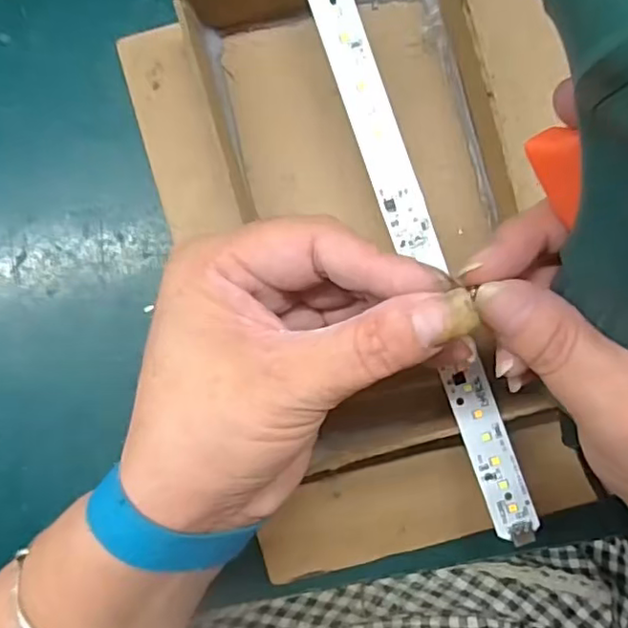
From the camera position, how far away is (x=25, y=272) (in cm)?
29.5

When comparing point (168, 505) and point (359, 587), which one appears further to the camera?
point (359, 587)

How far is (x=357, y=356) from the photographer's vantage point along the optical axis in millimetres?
167

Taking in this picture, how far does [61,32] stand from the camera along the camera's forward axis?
0.30 metres

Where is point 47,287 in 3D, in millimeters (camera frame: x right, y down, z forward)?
(-121, -10, 293)

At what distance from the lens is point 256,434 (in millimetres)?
171

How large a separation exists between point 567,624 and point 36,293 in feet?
1.00

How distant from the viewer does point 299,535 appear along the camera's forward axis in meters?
0.28

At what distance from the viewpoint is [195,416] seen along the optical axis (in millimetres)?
174

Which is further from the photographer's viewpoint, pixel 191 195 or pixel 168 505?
pixel 191 195

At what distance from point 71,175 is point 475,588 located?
28.2 centimetres

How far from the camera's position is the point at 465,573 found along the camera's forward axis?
304 mm

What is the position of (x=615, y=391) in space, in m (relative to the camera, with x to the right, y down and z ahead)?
(0.081, 0.021, 0.155)

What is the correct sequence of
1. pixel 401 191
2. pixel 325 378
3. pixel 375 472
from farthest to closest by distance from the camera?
pixel 375 472, pixel 401 191, pixel 325 378

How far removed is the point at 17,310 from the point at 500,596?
10.74 inches

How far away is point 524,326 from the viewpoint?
0.17m

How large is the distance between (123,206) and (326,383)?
0.553 feet

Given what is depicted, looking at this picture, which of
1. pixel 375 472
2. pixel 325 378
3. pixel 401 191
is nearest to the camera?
pixel 325 378

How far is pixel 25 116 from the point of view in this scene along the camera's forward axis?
30.2 centimetres

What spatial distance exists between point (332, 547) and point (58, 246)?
188 mm

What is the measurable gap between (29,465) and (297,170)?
185 millimetres

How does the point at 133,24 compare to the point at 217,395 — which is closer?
the point at 217,395

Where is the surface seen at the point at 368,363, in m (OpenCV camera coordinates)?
(0.016, 0.014, 0.168)
